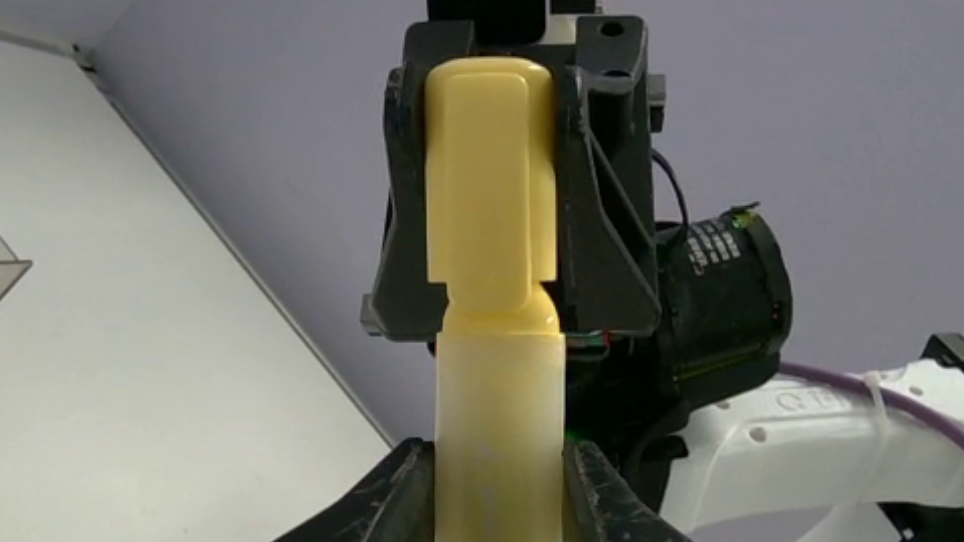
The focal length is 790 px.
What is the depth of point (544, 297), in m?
0.14
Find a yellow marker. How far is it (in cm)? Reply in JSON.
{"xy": [490, 109], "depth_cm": 13.5}
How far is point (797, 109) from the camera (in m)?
0.69
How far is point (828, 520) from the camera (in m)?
0.46
